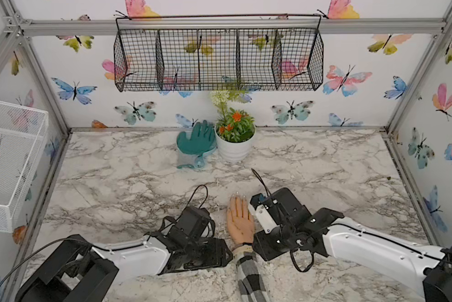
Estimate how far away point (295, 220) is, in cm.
68.2
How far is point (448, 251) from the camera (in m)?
0.478
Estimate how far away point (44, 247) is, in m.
0.482
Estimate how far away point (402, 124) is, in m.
1.222
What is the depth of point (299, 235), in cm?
64.6
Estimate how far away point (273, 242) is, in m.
0.762
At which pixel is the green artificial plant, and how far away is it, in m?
(236, 126), 1.001 m
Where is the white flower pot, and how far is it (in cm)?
(231, 152), 109.8 cm
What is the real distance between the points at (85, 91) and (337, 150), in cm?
87.6
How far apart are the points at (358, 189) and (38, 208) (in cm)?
100.9
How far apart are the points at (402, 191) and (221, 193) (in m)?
0.565
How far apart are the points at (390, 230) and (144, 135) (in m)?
0.837
